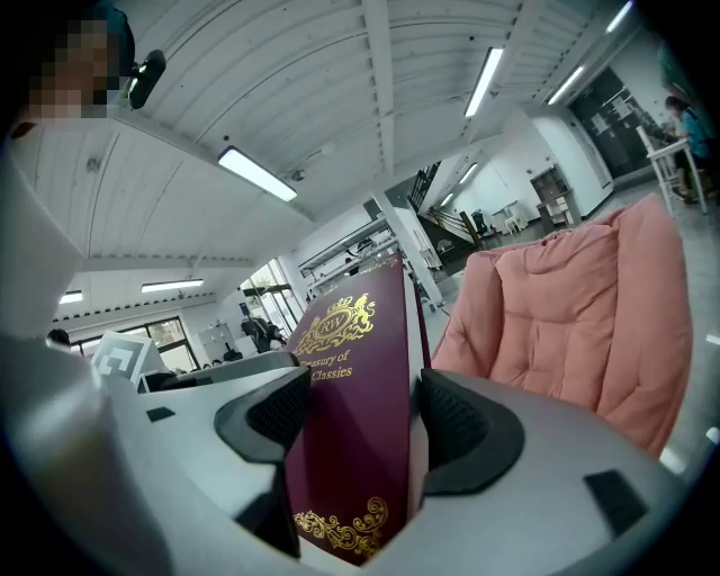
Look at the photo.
> Pick the farther one: the surface at 368,194 or the surface at 385,131.
surface at 368,194
> depth from camera for the surface at 351,236
Give it in feet.
9.8
> Which sits in front relative to the camera, the surface at 253,206 or the surface at 295,230?
surface at 253,206
> Is the surface at 322,186 nearer than 4 feet to the camera or not?
no
